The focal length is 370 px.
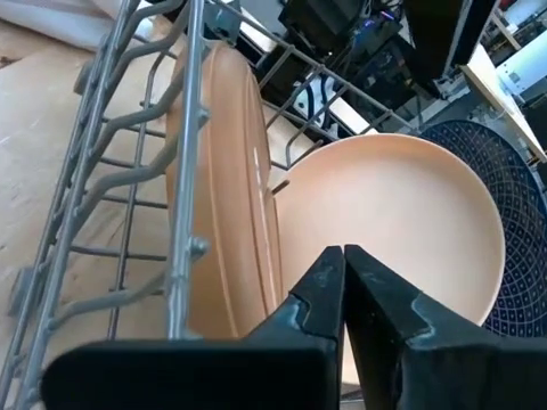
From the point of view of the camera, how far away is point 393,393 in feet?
0.20

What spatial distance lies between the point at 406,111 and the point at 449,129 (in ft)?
8.27

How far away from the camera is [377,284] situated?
7.7 cm

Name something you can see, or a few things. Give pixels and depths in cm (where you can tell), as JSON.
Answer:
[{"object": "bowl", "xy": [394, 216], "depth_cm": 26.7}, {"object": "tan plate", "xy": [223, 194]}]

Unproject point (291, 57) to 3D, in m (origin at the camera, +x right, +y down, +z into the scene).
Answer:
(0.023, -0.184, 0.459)

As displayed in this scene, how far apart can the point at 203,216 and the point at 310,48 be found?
36.9cm

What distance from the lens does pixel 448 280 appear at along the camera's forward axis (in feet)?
0.76

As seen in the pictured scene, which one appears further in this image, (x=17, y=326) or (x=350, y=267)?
(x=17, y=326)

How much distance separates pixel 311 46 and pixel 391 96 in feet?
7.67

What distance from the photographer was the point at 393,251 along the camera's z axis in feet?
0.83

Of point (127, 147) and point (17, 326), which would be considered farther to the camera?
point (127, 147)

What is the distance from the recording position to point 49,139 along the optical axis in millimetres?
279

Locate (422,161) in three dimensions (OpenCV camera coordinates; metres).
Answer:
(0.110, -0.033, 0.267)

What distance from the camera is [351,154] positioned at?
289 mm

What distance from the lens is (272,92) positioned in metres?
0.48

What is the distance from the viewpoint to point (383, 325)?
65 mm

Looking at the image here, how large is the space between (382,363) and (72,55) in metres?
0.36

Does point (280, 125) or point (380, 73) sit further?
point (380, 73)
